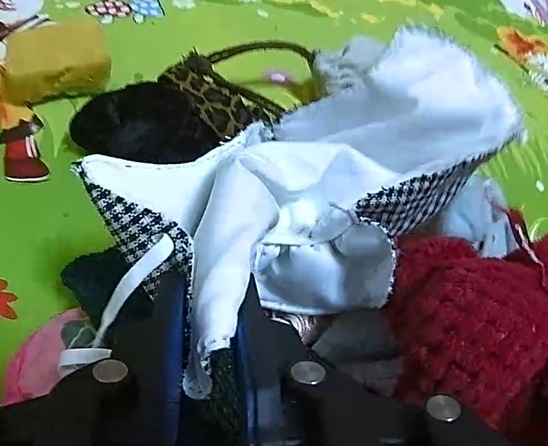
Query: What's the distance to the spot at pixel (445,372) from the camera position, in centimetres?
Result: 12.3 centimetres.
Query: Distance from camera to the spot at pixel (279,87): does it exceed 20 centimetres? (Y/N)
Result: Y.
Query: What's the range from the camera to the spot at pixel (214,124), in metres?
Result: 0.240 metres.
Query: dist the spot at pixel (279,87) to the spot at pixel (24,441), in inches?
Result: 11.1 inches.
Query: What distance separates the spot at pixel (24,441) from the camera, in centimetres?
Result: 6.2 centimetres.
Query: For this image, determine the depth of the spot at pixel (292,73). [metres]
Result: 0.318 metres.
